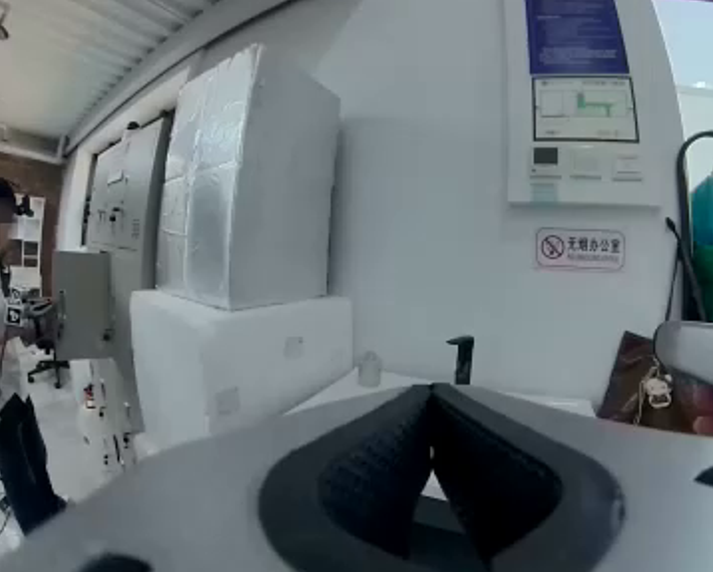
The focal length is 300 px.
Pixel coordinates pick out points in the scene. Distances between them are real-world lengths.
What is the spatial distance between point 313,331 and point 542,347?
635 millimetres

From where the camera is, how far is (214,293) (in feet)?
2.388

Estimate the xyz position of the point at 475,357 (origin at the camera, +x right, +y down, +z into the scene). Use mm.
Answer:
(335, 217, 827)

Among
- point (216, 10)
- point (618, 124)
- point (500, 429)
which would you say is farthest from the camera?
point (216, 10)

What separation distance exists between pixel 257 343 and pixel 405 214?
21.85 inches

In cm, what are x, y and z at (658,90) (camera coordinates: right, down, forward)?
(80.4, -52.1, 44.8)

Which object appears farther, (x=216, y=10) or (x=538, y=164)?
(x=216, y=10)

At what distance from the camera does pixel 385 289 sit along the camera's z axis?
37.58 inches

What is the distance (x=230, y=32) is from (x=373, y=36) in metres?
1.152

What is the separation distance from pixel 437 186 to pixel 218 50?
5.682 ft

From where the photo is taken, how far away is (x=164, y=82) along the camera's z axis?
1892mm

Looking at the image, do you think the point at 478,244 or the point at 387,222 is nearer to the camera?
the point at 478,244

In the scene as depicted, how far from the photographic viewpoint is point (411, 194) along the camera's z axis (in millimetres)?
893

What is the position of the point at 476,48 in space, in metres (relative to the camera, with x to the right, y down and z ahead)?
(0.361, -0.772, 0.738)

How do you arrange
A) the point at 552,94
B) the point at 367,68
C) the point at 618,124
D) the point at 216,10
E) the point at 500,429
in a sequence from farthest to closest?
1. the point at 216,10
2. the point at 367,68
3. the point at 552,94
4. the point at 618,124
5. the point at 500,429

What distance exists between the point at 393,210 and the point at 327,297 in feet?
1.145

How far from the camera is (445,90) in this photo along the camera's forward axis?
2.652 feet

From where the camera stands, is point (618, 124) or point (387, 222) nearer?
point (618, 124)

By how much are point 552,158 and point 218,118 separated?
903mm

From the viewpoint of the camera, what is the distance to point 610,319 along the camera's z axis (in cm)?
62.4

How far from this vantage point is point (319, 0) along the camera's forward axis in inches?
42.93

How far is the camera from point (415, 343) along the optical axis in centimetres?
91.4

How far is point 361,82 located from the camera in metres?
0.971
